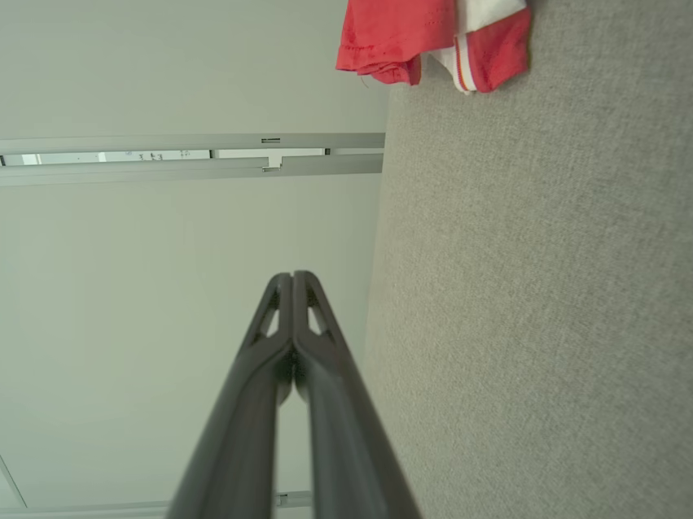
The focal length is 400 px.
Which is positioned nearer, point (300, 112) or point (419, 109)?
point (419, 109)

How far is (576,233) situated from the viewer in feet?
0.614

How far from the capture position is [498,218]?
0.773 ft

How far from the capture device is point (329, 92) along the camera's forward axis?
716mm

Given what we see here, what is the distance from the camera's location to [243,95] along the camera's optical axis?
68.6 cm

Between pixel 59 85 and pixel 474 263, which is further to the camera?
pixel 59 85

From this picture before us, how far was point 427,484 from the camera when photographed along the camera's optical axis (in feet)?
1.122

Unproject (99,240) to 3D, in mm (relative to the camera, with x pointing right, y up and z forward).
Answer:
(-470, 36, 704)

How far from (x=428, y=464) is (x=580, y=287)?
21.9 cm

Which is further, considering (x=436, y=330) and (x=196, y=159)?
(x=196, y=159)

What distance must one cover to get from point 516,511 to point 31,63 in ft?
2.726

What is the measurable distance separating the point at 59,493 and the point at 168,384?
0.484m

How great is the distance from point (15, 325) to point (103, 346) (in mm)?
181

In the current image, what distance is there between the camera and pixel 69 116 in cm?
61.9

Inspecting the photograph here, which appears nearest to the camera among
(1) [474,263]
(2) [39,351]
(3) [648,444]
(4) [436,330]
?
(3) [648,444]

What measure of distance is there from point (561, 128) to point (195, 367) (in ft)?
2.872

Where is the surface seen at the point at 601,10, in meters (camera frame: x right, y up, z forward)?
(0.098, 0.097, 0.167)

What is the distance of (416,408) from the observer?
1.172 ft

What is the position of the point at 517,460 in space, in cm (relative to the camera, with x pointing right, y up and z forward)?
(9.0, -10.7, 23.1)

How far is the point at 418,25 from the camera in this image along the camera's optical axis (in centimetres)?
21.6

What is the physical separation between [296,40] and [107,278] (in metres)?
0.575

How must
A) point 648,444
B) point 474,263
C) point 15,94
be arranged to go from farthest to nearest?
point 15,94, point 474,263, point 648,444

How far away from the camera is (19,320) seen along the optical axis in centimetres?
72.6
